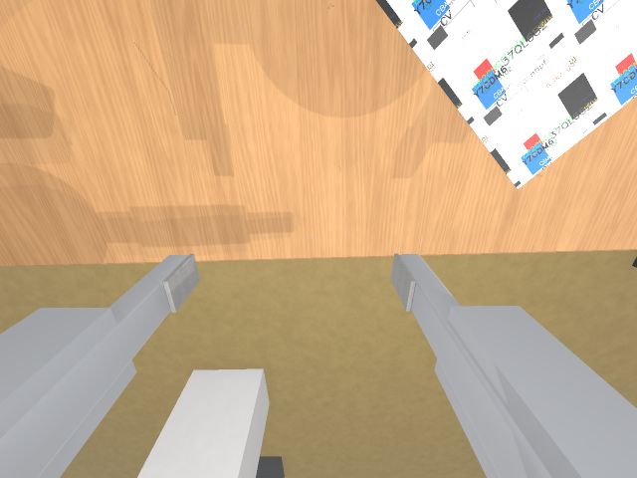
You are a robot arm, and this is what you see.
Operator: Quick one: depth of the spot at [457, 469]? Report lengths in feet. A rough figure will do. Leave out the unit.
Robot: 6
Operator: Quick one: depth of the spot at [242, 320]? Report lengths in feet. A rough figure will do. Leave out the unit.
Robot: 4
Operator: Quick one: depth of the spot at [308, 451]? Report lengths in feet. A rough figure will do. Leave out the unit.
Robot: 6
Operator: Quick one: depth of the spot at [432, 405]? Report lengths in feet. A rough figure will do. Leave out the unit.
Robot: 5
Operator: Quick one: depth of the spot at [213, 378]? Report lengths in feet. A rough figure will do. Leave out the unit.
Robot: 5
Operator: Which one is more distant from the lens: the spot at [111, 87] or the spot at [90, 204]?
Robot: spot at [90, 204]
